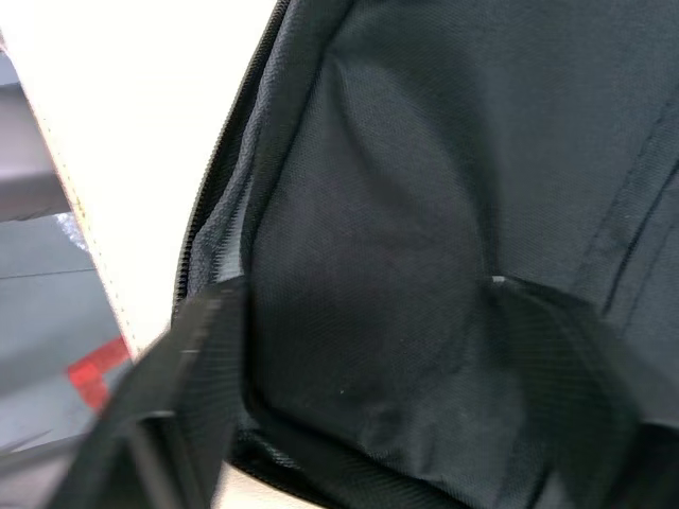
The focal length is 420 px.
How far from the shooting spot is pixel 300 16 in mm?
92

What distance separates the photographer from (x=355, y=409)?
3.99 inches

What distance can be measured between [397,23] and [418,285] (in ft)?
0.21

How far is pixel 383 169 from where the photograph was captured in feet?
0.32

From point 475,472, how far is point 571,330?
5.2 centimetres

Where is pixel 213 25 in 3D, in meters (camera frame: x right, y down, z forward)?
(-0.030, -0.056, 0.102)

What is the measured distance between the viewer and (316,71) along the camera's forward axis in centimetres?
10.2

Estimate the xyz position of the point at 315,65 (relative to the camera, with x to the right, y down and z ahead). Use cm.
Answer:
(-0.5, -4.6, 10.2)

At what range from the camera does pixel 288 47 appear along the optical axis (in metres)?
0.10

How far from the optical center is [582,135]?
0.10 meters

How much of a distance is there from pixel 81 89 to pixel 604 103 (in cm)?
13.6

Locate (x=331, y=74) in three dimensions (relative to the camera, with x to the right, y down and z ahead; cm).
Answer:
(-0.1, -4.4, 10.2)

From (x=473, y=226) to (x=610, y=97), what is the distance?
0.05 meters

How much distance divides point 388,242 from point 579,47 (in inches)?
2.75

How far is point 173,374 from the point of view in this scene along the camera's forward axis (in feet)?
0.21

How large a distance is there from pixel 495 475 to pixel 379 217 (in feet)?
0.23

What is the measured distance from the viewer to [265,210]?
0.10 m

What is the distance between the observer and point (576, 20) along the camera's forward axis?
0.10m
